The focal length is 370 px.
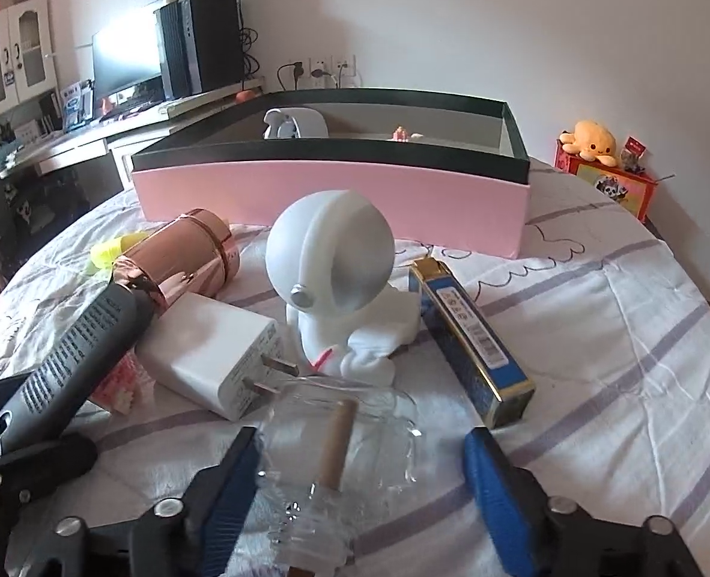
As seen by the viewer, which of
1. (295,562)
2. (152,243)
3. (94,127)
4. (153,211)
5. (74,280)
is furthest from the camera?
(94,127)

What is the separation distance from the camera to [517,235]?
7.55 inches

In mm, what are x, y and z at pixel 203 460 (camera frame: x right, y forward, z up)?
(-53, 110, -57)

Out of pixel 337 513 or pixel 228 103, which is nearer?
pixel 337 513

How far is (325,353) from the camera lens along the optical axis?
0.411 ft

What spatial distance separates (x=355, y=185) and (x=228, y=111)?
0.766ft

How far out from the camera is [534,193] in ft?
0.901

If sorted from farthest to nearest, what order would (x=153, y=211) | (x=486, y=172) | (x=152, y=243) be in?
1. (x=153, y=211)
2. (x=486, y=172)
3. (x=152, y=243)

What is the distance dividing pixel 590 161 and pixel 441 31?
0.639m

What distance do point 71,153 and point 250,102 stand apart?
1.176 meters

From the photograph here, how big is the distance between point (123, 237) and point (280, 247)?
16.7 cm

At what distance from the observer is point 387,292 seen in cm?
13.5

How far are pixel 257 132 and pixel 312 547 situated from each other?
1.355 ft

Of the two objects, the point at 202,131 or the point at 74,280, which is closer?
the point at 74,280

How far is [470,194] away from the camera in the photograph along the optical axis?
0.617ft

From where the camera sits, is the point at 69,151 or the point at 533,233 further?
the point at 69,151

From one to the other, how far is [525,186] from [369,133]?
272mm

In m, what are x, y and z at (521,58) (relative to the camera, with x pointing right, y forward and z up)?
(0.541, 0.982, 0.797)

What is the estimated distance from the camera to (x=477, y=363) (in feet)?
0.387

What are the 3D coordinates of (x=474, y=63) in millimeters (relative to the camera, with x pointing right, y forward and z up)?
(394, 1048, 782)

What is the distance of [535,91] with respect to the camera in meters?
1.033

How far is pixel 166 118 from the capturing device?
34.57 inches

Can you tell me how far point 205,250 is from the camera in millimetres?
168
